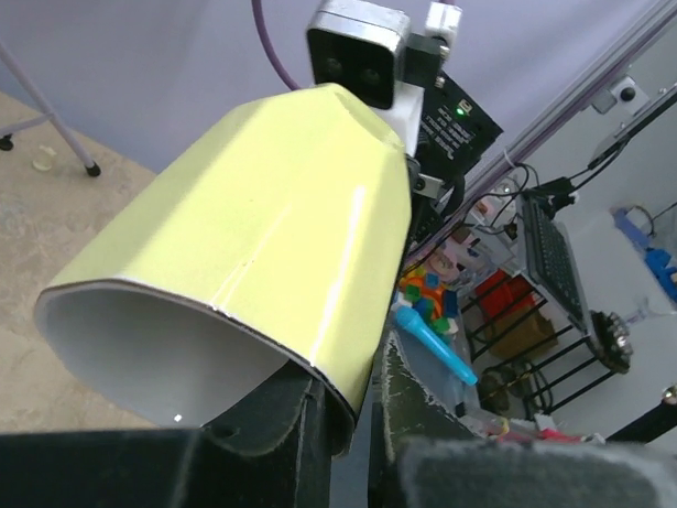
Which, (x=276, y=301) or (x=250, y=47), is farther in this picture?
(x=250, y=47)

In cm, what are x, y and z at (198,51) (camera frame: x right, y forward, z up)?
(-22.1, 77.2, 32.3)

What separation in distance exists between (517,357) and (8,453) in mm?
2689

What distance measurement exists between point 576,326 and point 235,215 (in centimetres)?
79.8

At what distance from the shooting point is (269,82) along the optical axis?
0.801 metres

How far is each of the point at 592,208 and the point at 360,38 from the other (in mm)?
2978

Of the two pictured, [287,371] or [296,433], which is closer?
[296,433]

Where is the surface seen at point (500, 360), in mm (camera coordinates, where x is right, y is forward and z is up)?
(894, 2538, -589)

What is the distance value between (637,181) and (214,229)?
10.079 feet

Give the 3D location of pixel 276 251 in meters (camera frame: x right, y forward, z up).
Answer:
(-0.015, 0.117, 0.001)

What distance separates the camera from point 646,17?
27.39 inches

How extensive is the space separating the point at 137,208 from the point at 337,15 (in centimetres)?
12.3

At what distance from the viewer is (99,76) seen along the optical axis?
0.806m

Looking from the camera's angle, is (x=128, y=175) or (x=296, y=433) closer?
(x=296, y=433)

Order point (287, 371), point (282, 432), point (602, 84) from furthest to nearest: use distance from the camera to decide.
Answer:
1. point (602, 84)
2. point (287, 371)
3. point (282, 432)

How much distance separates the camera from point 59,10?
74.1cm

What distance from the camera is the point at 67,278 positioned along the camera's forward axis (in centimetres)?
11.3

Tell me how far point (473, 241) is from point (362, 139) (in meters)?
1.041

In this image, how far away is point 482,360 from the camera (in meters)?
2.576

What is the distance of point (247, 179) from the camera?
5.19 inches

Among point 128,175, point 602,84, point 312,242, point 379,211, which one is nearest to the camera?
point 312,242

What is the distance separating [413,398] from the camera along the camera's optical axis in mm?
86

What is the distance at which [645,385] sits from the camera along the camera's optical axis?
7.062 ft
